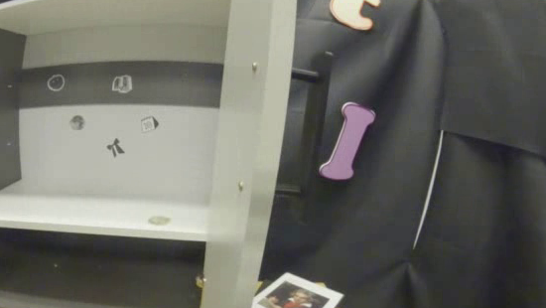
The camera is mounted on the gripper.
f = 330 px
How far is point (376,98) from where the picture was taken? 105.0 cm, roughly.
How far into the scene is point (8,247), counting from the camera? It's about 52.0 cm away.
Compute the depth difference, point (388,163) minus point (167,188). 36.8 cm.
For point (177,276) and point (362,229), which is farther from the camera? It would be point (362,229).
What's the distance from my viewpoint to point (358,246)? It's about 110.5 cm away.
